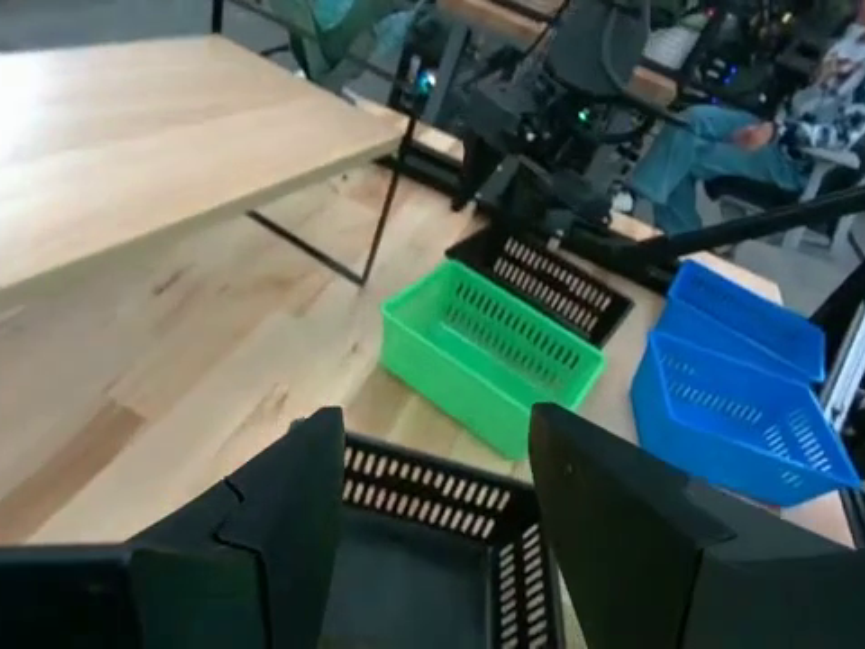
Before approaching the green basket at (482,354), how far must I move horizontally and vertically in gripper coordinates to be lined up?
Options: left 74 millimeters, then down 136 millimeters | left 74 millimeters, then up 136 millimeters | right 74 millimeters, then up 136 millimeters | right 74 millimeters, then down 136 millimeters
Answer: right 74 millimeters, then down 136 millimeters
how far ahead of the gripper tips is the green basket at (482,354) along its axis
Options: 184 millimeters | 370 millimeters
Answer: 370 millimeters
